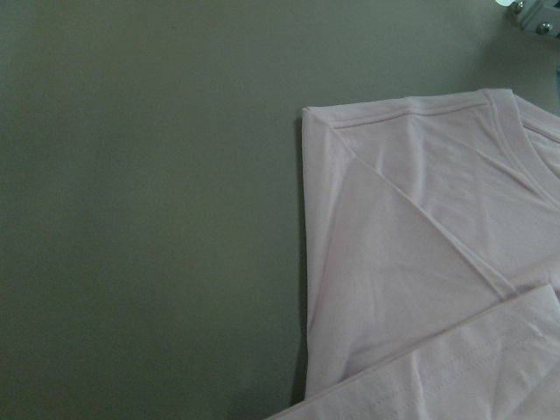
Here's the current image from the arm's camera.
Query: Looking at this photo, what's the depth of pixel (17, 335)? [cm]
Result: 16.1
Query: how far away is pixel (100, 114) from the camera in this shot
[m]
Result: 0.214
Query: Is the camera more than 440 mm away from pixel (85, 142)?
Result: no
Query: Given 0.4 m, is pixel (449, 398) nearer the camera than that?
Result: yes
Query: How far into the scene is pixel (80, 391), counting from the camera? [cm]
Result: 15.7
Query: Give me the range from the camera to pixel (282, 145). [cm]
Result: 22.8
